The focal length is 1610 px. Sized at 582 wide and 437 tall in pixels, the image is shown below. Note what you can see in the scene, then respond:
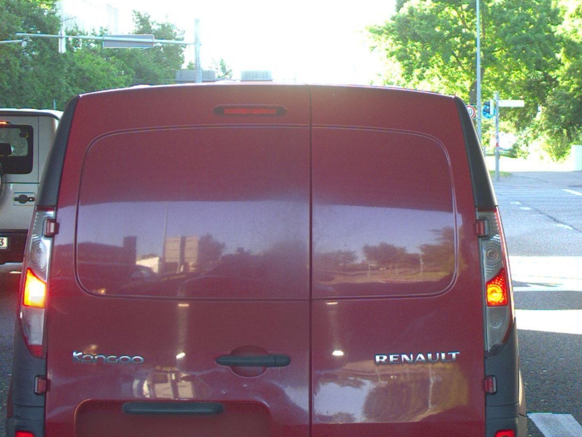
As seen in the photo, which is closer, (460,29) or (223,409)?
(223,409)

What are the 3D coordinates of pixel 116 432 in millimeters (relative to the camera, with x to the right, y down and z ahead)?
(-551, 672, 5108)

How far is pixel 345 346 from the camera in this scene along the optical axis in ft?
16.7

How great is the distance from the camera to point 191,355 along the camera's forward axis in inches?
200

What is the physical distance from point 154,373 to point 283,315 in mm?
449

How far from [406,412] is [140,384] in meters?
0.85

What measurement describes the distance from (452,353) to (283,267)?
0.61 m

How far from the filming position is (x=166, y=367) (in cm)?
513

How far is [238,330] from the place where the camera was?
511 cm

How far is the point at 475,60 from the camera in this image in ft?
245

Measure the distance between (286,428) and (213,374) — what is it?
0.29 meters

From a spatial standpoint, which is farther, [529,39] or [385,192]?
[529,39]

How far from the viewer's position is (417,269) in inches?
200

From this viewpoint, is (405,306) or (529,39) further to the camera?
(529,39)

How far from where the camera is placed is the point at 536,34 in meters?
69.8

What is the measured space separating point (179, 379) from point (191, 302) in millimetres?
246

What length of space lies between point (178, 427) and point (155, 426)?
0.25ft

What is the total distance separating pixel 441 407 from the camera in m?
5.11

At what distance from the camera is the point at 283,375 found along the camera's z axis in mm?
5008

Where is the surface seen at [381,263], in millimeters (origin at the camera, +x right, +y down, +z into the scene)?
(289, 143, 5101)

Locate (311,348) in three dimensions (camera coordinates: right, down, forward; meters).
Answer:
(0.07, 0.40, 5.07)
